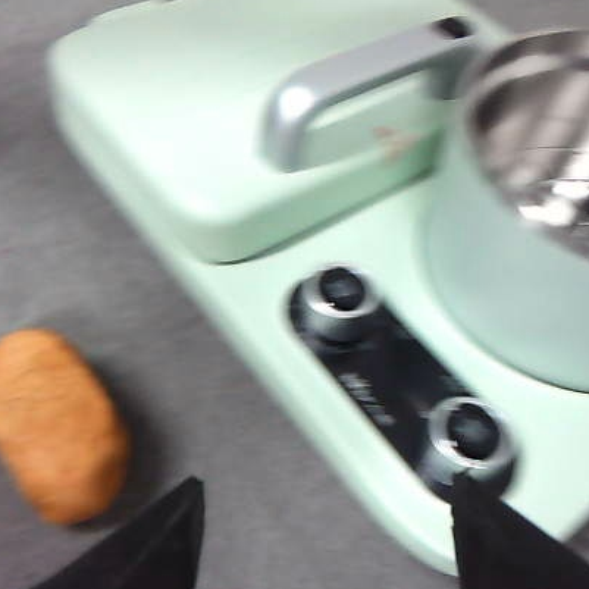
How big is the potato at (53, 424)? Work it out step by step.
Real size ≈ 9.2 cm
Endpoints: (3, 337), (102, 510)
Size in the image = sqrt((102 - 3)^2 + (510 - 337)^2) = 199 px
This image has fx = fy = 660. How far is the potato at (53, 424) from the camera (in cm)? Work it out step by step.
Depth = focal length * real size / size in the image = 660 * 9.2 / 199 = 30.5 cm
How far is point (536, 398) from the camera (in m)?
0.304
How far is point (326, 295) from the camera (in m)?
0.299
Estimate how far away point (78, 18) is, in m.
0.520
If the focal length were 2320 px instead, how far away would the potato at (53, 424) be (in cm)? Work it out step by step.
Depth = focal length * real size / size in the image = 2320 * 9.2 / 199 = 107.3 cm
